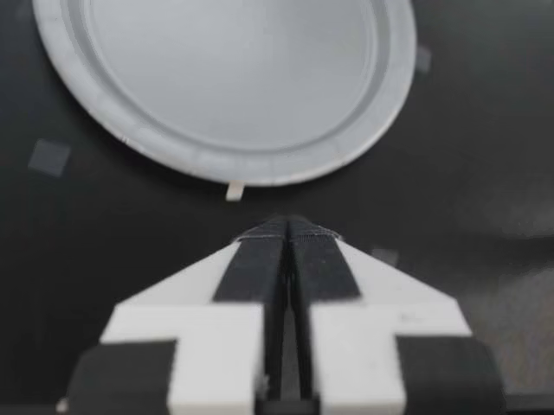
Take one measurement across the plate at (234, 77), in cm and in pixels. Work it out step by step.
Actual size ≈ 21.6 cm
Edges: (77, 100), (404, 100)
Size in the image = 404 − 77 = 327 px
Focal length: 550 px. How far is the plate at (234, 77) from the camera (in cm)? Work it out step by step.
Distance from the camera = focal length × actual size / size in the image = 550 × 21.6 / 327 = 36.3 cm
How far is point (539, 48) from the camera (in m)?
0.468
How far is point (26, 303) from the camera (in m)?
0.294
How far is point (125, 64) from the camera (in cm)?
35.0
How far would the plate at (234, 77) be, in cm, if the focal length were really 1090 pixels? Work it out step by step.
Distance from the camera = focal length × actual size / size in the image = 1090 × 21.6 / 327 = 72.0 cm
